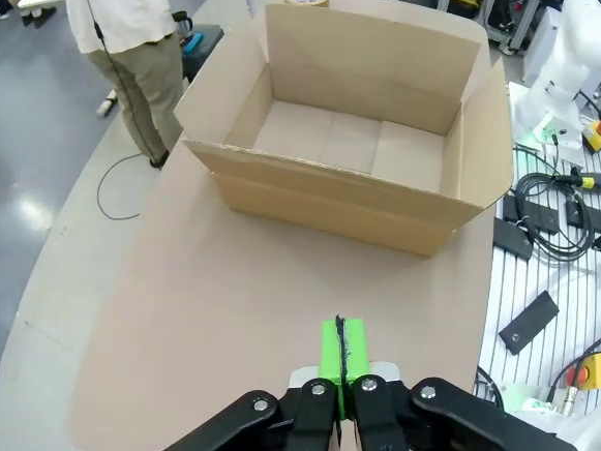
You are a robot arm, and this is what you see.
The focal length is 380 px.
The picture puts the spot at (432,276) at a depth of 55.5 cm.
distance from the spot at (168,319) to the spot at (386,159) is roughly 45.5 cm
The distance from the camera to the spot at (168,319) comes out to 53.9 cm.
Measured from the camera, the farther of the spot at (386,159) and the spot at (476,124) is the spot at (386,159).
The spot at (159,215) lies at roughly 61.4 cm from the camera.
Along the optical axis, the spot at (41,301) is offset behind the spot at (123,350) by 93.9 cm.
